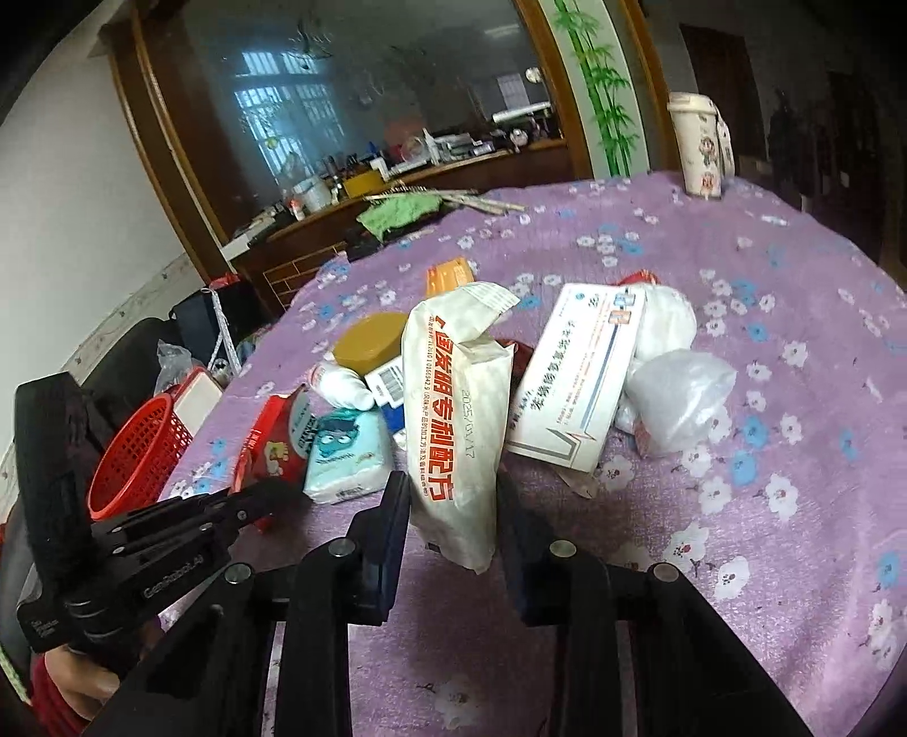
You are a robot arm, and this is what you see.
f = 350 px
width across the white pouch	3.7 cm
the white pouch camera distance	12.4 cm
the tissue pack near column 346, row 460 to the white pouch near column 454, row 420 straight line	10.3 cm
